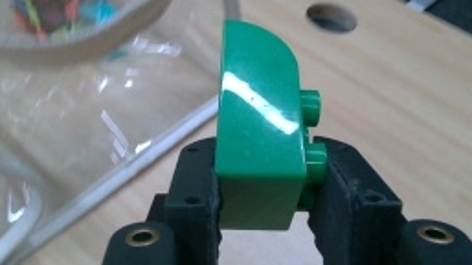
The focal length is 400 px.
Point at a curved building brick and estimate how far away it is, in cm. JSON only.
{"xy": [261, 137], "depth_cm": 8.9}
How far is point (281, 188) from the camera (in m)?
0.088
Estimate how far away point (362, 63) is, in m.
0.344
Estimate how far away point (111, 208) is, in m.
0.236
